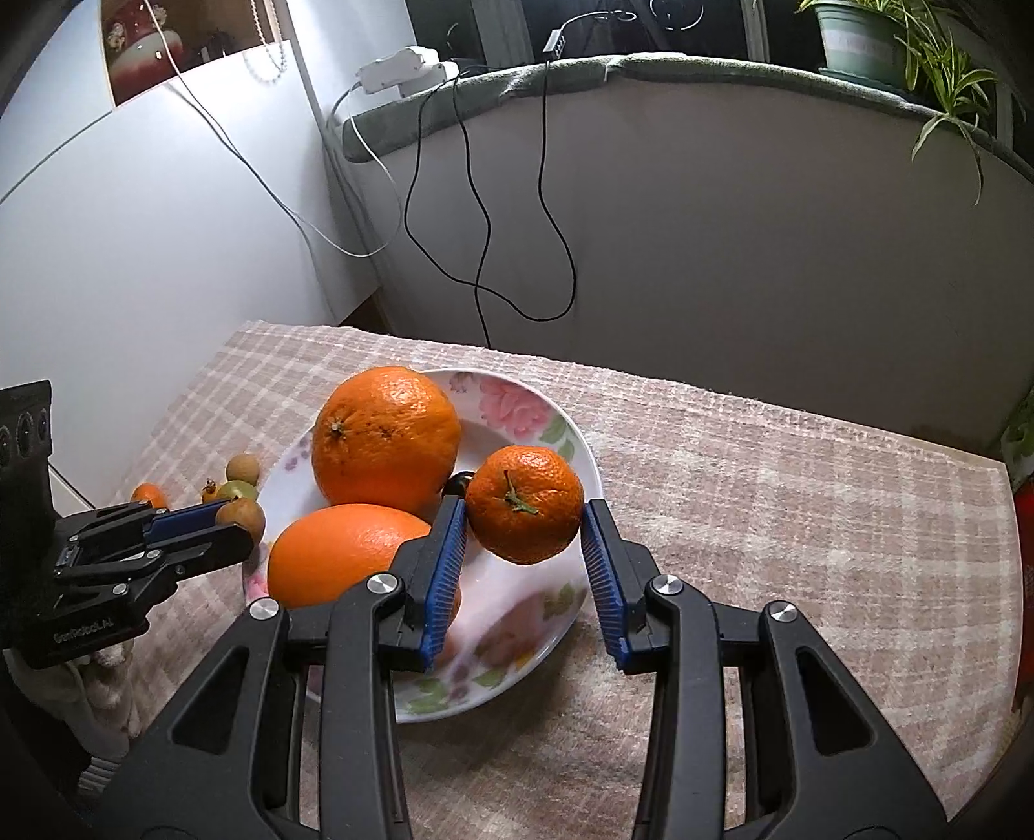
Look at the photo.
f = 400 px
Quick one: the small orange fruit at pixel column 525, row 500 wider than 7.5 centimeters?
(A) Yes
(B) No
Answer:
B
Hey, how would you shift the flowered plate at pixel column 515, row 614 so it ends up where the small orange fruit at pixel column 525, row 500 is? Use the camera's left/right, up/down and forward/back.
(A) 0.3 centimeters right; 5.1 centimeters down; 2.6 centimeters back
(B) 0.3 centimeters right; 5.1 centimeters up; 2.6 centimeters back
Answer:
B
